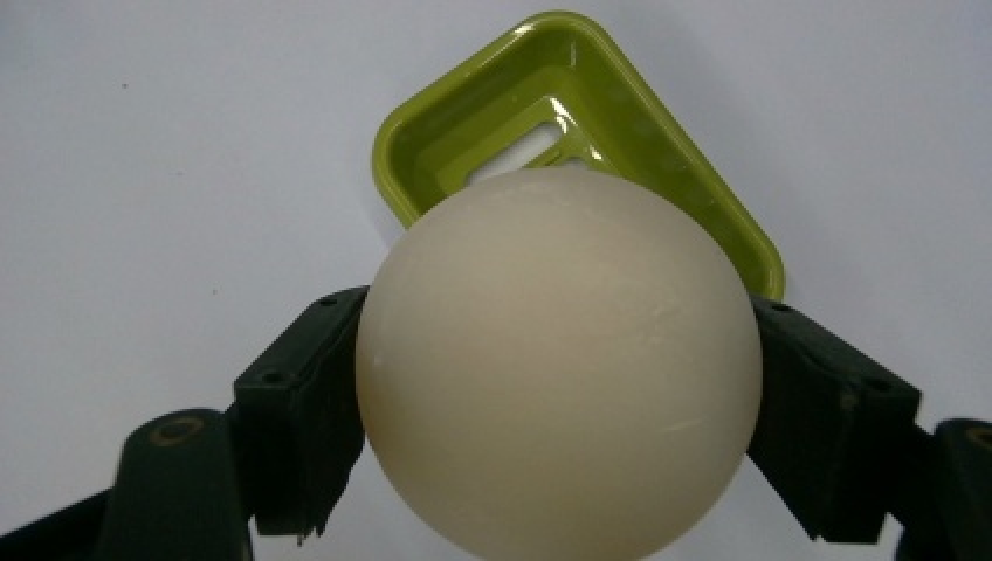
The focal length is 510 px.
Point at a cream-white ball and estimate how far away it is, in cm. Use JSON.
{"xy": [560, 358], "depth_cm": 7.2}
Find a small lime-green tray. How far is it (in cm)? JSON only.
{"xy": [553, 75], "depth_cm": 19.3}
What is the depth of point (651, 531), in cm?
7.4
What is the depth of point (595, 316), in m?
0.072
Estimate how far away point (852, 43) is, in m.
0.200
